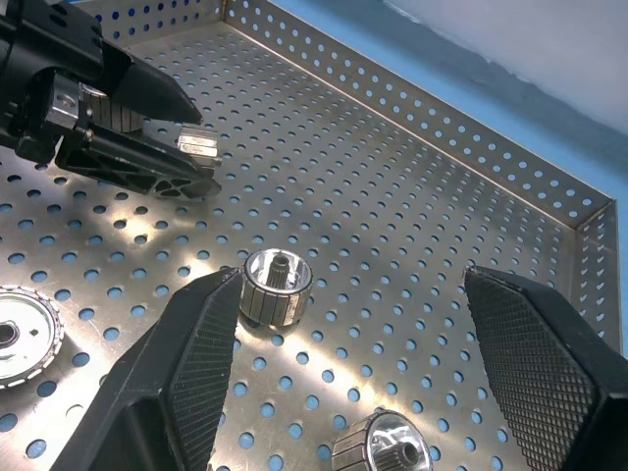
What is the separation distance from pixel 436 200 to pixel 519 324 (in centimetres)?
25.3

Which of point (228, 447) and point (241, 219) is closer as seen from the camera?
point (228, 447)

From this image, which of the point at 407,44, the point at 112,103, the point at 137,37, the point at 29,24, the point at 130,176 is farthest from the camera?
the point at 407,44

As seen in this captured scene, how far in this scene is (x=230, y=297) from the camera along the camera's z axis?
0.306ft

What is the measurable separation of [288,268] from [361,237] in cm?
8.5

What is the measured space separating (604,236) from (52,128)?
1.222ft

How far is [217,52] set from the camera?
36.4cm

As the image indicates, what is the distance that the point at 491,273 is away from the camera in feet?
0.305

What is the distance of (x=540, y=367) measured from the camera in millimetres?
70

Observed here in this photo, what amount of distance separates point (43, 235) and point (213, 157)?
97 millimetres

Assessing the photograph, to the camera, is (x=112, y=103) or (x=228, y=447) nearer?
(x=228, y=447)

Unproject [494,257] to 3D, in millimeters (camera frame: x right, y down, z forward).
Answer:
(141, 17, 295)

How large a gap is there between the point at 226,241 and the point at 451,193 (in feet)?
0.669

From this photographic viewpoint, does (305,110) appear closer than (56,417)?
No

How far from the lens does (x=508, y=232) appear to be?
1.053 ft

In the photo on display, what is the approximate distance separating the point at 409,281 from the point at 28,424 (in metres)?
0.206

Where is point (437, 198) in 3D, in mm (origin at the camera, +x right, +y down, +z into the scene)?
(106, -30, 323)

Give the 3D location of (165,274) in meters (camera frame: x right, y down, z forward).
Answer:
(-0.075, 0.021, 0.202)

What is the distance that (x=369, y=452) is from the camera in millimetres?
149

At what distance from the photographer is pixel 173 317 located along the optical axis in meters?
0.073

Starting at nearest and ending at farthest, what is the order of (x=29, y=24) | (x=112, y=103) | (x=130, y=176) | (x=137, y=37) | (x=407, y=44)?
1. (x=29, y=24)
2. (x=130, y=176)
3. (x=112, y=103)
4. (x=137, y=37)
5. (x=407, y=44)

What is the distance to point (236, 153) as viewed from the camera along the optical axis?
0.282 metres

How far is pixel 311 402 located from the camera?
0.184 m
